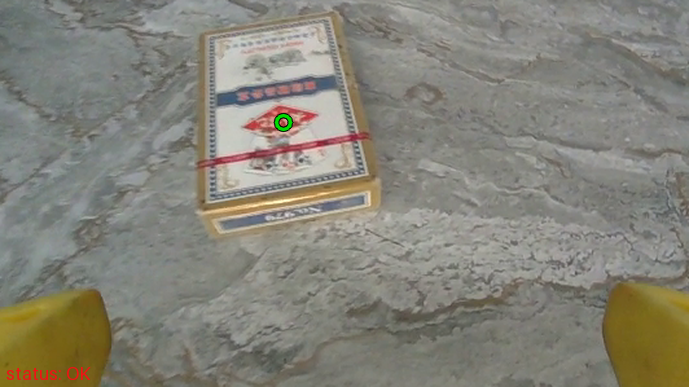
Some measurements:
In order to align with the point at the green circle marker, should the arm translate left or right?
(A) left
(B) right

(A)

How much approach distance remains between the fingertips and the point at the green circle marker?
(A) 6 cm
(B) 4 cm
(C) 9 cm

(C)

